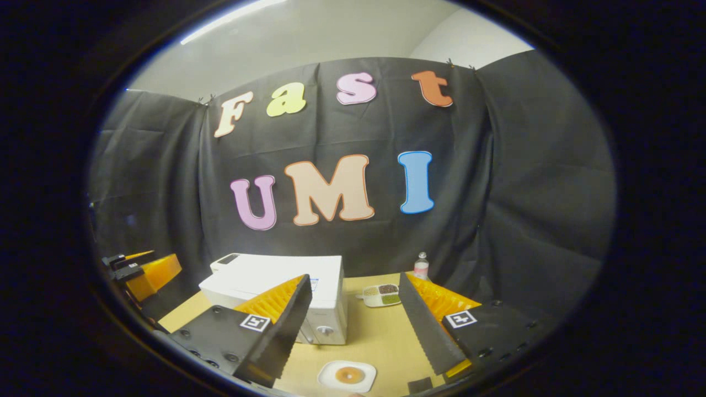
Which one is more distant from the lens: the microwave at column 324, row 290 or the spot at column 478, row 146?
1. the microwave at column 324, row 290
2. the spot at column 478, row 146
2
Which one is more distant from the lens: the spot at column 329, row 291 or the spot at column 243, row 222?
1. the spot at column 329, row 291
2. the spot at column 243, row 222
2
What distance is there between the spot at column 277, row 91 and the microwave at column 324, row 290?
1. 438cm
2. 100cm
3. 210cm
4. 48cm
2
The spot at column 294, row 234 to the spot at column 478, row 146, how far?
1. 102cm
2. 191cm
1
